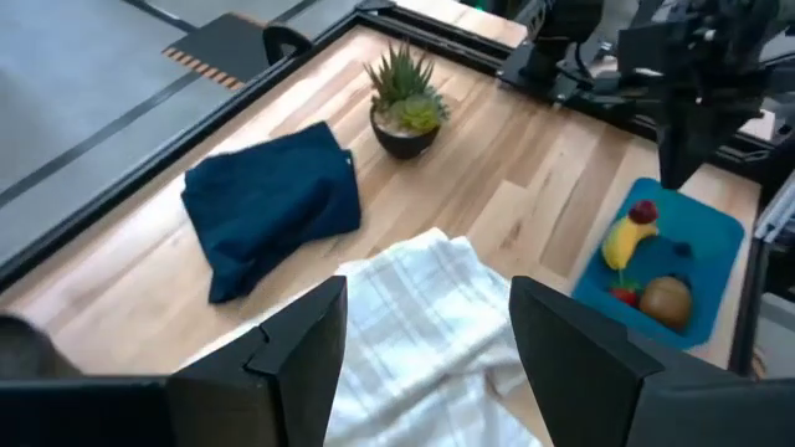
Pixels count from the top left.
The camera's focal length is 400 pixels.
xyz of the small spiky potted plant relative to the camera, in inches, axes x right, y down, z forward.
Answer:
(0.5, -6.0, 21.1)
